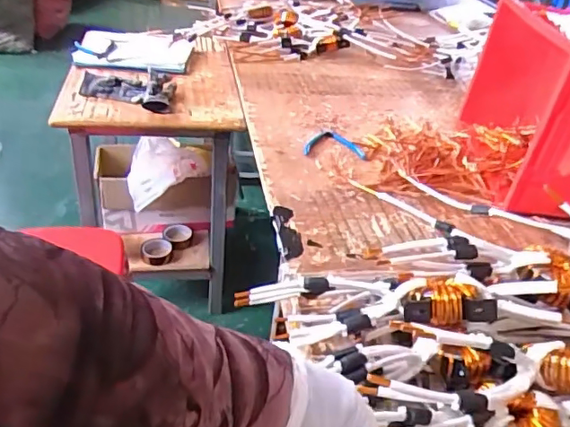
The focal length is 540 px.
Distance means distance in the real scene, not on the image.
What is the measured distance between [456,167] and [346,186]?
23.0 centimetres

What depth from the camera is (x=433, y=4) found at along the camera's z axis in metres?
2.23

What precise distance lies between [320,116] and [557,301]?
69.2cm

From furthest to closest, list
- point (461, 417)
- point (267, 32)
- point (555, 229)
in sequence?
point (267, 32)
point (555, 229)
point (461, 417)

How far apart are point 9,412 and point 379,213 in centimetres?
75.6

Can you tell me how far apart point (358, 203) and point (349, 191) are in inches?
1.47

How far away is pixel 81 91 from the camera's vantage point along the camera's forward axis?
129.9cm

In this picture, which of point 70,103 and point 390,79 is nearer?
point 70,103

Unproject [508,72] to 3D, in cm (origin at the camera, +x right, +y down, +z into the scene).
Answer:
(45.9, -29.0, 110.7)

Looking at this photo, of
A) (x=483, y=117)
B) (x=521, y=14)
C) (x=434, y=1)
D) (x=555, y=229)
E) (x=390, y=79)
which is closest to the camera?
(x=555, y=229)

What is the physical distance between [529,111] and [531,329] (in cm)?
60.6

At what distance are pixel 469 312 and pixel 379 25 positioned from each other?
1281mm

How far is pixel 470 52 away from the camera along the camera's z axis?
62.09 inches

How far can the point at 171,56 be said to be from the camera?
1.54m

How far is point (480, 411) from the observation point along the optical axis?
1.740ft

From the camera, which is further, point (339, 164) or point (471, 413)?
point (339, 164)

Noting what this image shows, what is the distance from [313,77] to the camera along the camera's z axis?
1.42 m

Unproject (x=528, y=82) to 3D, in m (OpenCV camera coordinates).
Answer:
(0.484, -0.260, 1.074)

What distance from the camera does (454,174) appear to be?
3.326ft

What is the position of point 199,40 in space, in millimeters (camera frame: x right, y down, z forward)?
(-267, -542, 1687)

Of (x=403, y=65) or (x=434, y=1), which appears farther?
(x=434, y=1)

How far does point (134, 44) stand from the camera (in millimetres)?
1556

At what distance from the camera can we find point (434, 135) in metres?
1.16
